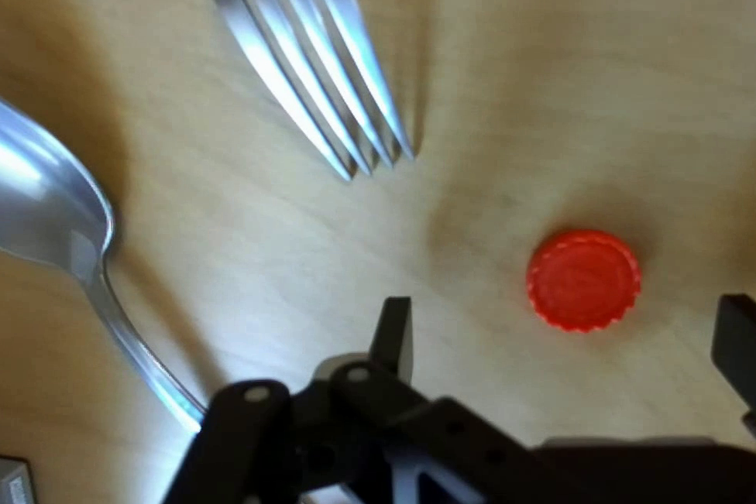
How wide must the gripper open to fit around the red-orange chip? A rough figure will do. 33 millimeters
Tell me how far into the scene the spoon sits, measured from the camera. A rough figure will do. 149 millimeters
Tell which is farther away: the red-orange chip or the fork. the red-orange chip
